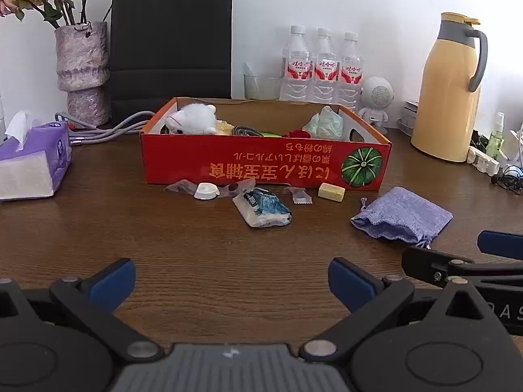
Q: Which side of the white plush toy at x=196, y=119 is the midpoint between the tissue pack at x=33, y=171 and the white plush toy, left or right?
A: left
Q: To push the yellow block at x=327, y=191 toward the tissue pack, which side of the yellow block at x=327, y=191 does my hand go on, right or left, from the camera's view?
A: right
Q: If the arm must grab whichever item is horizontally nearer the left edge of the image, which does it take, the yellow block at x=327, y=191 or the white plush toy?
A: the white plush toy
